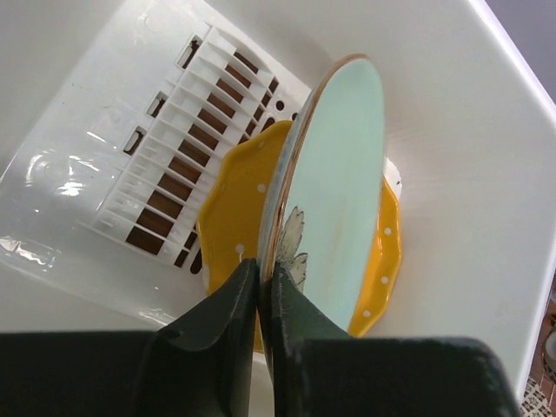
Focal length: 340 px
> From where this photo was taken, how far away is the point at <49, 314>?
Roughly 8 inches.
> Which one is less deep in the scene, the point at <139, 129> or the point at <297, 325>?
the point at <297, 325>
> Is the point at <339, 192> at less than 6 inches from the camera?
No
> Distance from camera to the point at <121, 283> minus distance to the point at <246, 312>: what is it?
By about 5 inches.
